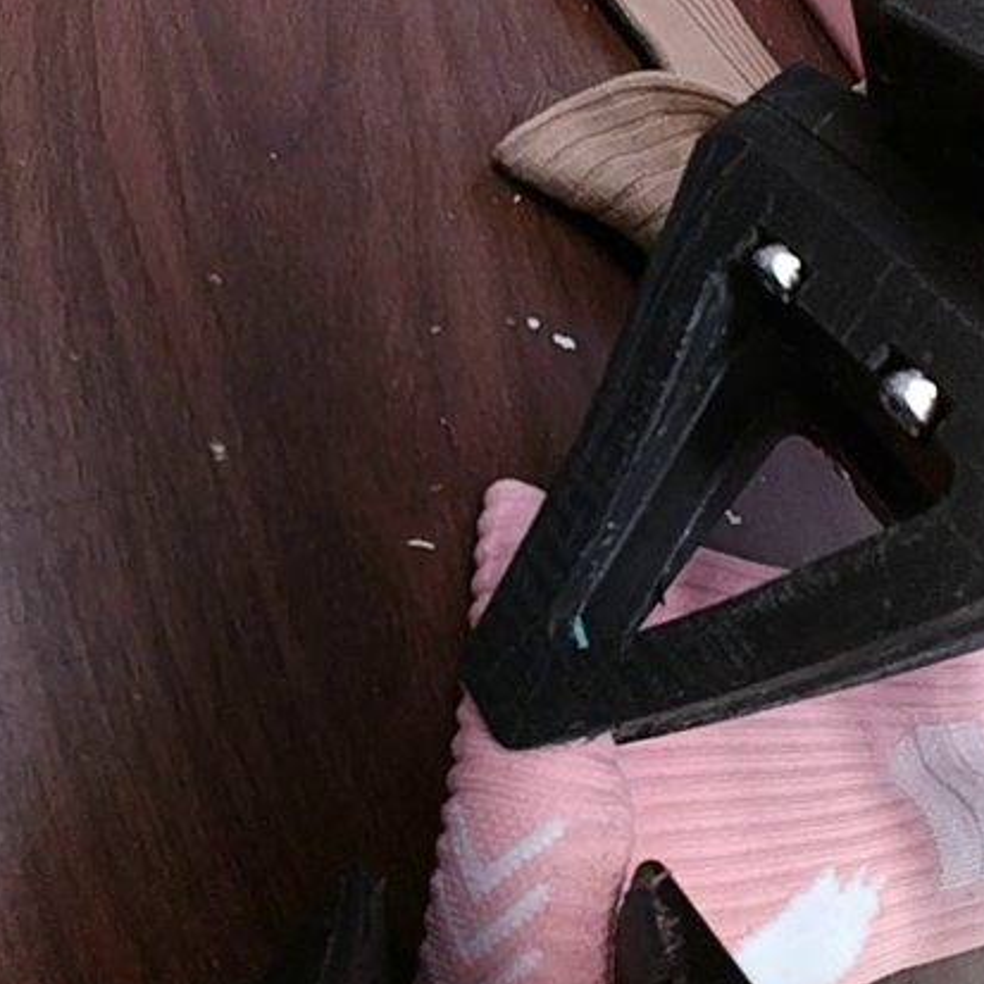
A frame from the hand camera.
Query: Along the approach axis only, how far from the fingertips to the pinched pink sock at (x=861, y=835)? Measure in metres.
Result: 0.025
Query: Am I to the right of the pinched pink sock at (x=861, y=835), meaning I should slide left?
Result: no
